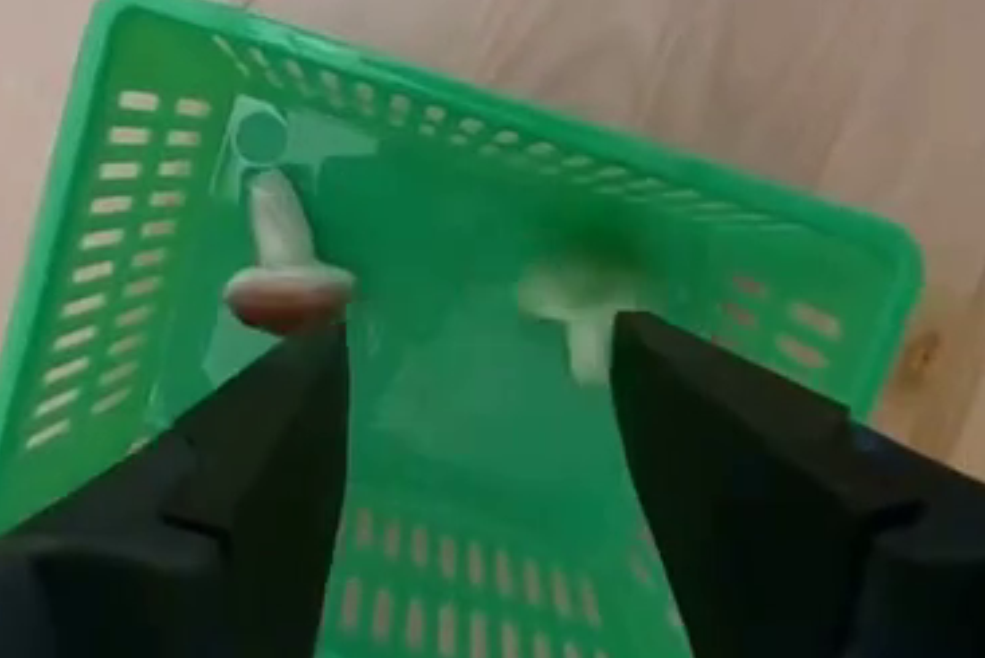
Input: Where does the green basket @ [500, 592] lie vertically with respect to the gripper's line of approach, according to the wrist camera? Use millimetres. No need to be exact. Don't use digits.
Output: Ninety-three millimetres down.
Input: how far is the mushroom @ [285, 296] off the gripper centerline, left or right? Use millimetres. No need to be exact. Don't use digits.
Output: Thirty-three millimetres to the left.
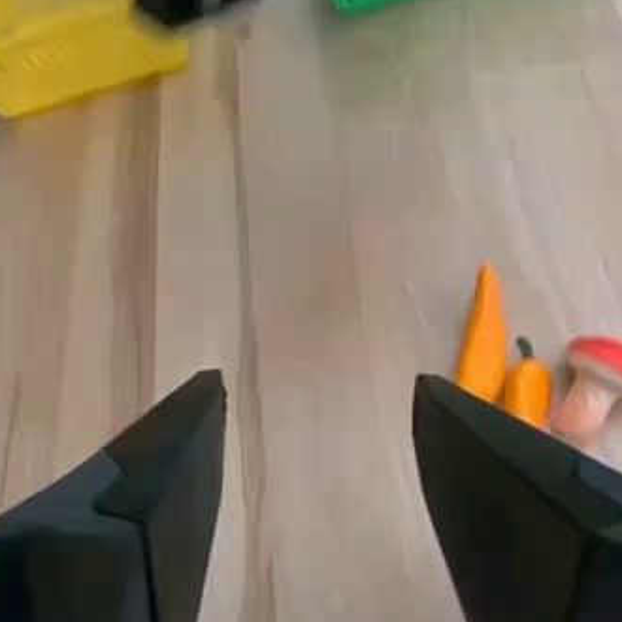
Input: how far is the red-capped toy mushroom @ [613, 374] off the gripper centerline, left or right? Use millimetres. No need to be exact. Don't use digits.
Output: Ninety-eight millimetres to the right.
